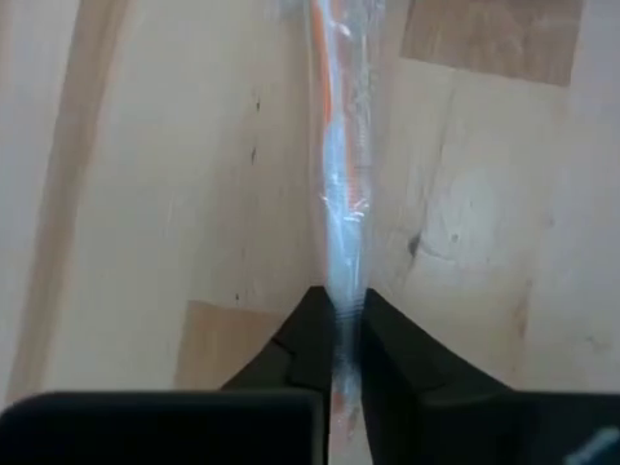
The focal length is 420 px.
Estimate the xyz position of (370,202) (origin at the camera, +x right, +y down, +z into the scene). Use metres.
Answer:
(0.015, -0.008, 0.109)

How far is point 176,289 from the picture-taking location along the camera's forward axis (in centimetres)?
10.7

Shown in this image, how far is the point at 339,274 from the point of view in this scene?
0.348 feet

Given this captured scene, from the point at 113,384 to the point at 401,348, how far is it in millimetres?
78

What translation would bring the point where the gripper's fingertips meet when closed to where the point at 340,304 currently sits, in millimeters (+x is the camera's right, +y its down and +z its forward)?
(-1, -2, -12)

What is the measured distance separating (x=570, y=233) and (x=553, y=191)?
0.46 inches

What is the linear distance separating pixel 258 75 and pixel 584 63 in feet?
0.279

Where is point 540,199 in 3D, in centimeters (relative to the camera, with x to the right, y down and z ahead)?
(6.0, -0.9, 11.0)

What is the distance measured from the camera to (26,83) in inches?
4.19

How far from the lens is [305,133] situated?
108 mm

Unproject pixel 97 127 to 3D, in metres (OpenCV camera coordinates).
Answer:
(-0.055, -0.027, 0.107)

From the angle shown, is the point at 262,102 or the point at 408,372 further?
the point at 262,102

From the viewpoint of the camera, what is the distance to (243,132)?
0.108 m

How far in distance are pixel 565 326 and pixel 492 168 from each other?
45 millimetres

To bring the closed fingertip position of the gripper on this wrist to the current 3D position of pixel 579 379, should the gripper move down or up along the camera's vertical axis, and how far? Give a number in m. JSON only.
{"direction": "down", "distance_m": 0.020}

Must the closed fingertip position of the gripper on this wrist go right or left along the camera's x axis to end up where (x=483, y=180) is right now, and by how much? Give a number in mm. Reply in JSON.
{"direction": "right", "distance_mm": 37}

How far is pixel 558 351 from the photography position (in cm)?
11.0

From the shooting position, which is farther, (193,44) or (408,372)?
(193,44)

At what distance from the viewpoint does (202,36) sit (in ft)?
0.353

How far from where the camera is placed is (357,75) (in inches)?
4.26

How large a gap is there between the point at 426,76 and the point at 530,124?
30 mm

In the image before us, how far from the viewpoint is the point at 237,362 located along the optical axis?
0.354 feet

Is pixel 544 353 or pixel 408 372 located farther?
pixel 544 353

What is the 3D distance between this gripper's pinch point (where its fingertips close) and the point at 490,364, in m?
0.042
